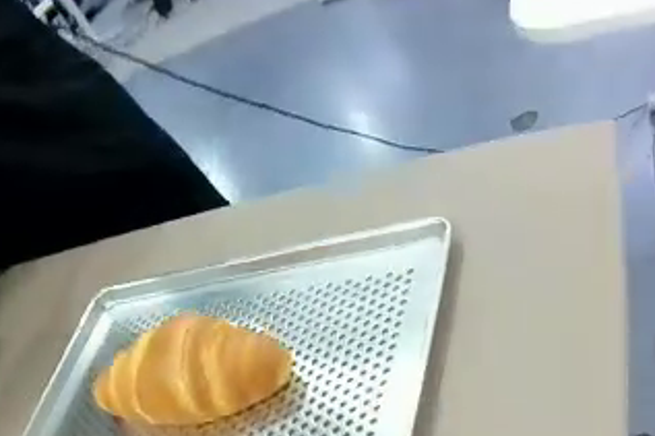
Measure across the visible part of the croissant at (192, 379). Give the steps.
Real size ≈ 6.5 cm
Edges: (192, 315), (192, 424)
Size in pixels = 424 − 315 = 109 px
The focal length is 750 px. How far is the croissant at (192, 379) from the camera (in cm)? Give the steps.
Distance from the camera = focal length × real size ÷ size in pixels = 750 × 6.5 ÷ 109 = 44.7 cm
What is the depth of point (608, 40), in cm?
200.0
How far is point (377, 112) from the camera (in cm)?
237.7
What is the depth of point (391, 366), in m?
0.396
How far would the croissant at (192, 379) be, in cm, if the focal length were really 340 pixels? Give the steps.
Distance from the camera = focal length × real size ÷ size in pixels = 340 × 6.5 ÷ 109 = 20.3 cm
